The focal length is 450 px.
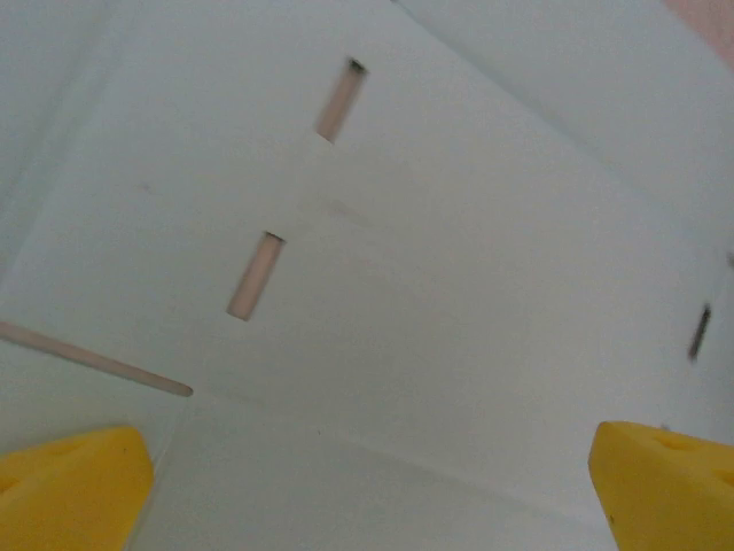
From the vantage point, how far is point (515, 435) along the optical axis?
0.429 ft

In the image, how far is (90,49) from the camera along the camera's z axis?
8.9cm

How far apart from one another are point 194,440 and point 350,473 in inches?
1.54

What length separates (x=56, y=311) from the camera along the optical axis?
0.290 ft

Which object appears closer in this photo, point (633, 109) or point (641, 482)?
point (641, 482)

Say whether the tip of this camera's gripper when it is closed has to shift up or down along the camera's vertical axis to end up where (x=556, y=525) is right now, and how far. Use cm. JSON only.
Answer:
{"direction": "down", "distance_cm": 4.2}

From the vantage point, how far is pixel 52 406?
0.089 meters

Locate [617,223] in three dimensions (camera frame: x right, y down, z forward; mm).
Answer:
(82, -17, 142)

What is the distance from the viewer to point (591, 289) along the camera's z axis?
0.139 m

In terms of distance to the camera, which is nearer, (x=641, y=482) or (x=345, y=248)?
(x=641, y=482)

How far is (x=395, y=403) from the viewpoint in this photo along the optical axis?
116 mm

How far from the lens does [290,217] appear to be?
0.104 m

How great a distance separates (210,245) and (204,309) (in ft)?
0.046

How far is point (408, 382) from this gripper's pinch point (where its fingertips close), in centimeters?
2.8

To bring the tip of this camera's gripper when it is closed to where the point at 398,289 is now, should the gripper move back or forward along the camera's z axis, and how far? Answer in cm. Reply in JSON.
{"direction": "forward", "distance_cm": 2.2}

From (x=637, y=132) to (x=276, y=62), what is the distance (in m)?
0.116

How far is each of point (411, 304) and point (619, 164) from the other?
0.085m

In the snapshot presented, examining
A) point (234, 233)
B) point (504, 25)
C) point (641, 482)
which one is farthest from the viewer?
point (504, 25)

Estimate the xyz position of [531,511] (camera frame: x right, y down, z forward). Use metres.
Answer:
(0.051, 0.070, 0.134)

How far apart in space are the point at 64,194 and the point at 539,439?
0.137 metres

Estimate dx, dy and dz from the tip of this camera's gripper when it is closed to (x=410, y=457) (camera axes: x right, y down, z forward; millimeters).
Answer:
(12, 12, 26)

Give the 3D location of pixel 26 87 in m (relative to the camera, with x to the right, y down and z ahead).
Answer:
(-0.064, -0.036, 0.085)

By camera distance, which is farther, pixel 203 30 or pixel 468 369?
pixel 468 369

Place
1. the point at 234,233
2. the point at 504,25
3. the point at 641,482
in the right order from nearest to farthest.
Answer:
the point at 641,482 → the point at 234,233 → the point at 504,25

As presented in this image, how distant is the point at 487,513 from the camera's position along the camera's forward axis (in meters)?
0.128

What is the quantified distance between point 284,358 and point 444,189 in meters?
0.059

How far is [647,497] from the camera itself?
0.076 m
